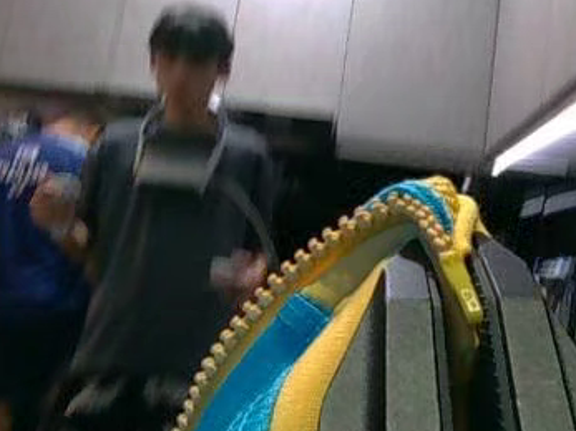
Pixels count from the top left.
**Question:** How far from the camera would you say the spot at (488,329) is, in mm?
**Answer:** 81 mm or so.

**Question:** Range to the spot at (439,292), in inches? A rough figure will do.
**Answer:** The depth is 3 in.

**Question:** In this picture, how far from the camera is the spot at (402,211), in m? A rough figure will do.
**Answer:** That's 0.11 m.

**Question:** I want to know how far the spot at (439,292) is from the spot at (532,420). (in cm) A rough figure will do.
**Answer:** They're about 2 cm apart.

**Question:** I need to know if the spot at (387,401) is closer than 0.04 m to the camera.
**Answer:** Nope.

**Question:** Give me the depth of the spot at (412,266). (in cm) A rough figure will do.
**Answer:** 9 cm, roughly.

